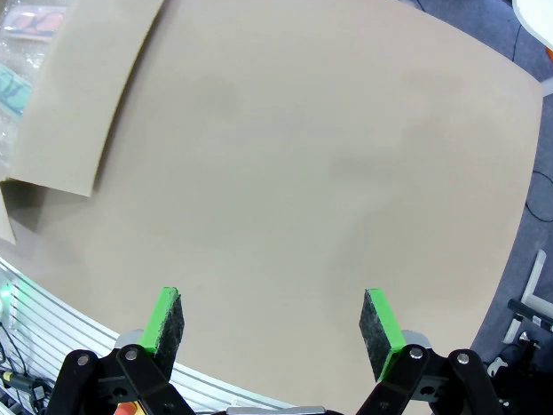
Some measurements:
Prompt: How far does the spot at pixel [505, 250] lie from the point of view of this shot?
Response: It's roughly 37.8cm from the lens.

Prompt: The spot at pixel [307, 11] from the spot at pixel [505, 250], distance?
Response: My estimate is 43.5cm.

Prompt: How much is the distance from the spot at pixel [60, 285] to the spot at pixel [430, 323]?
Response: Looks like 55.8cm.

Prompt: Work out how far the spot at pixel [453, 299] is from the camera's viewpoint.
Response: Roughly 38.5cm from the viewpoint.

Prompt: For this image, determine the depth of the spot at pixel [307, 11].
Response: Somewhere near 38.2cm.

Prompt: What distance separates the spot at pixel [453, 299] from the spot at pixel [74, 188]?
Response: About 54.2cm, straight-line.

